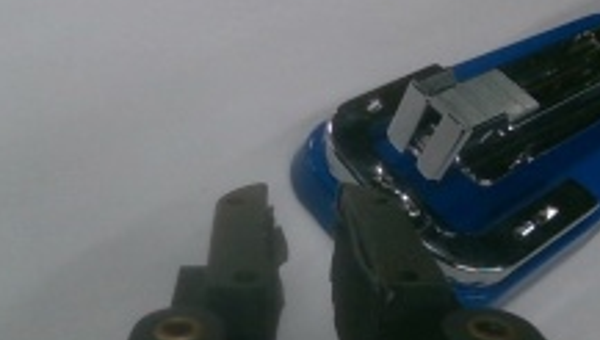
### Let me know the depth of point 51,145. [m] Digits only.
0.139

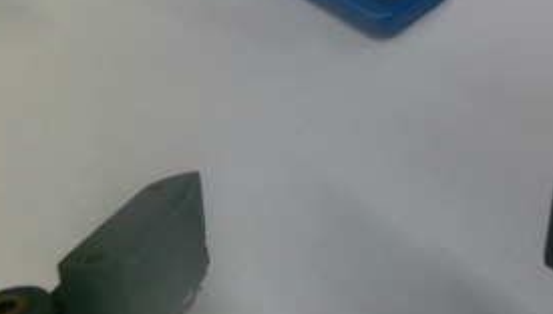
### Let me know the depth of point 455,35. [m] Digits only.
0.182

